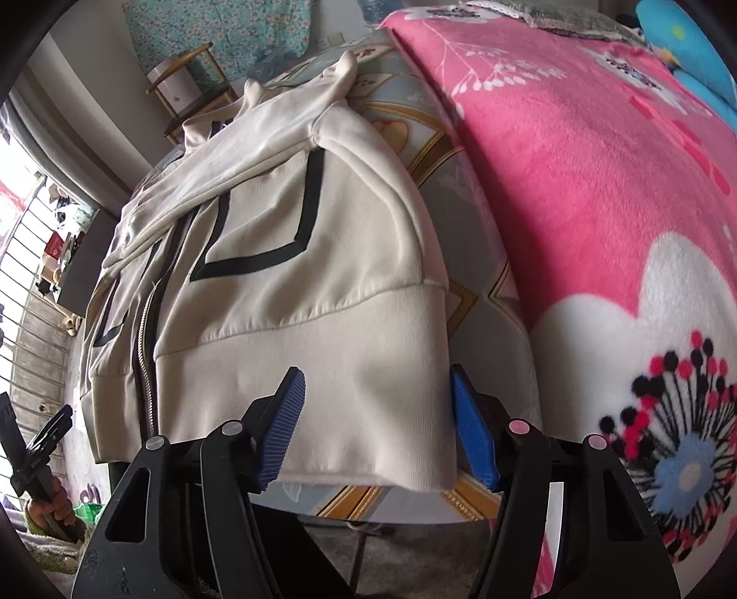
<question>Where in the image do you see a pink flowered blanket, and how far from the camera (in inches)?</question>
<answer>599,184, 4.9 inches</answer>
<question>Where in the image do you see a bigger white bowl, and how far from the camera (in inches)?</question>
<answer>The camera can't see the bigger white bowl from here.</answer>
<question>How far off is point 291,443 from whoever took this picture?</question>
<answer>Depth: 5.2 inches.</answer>
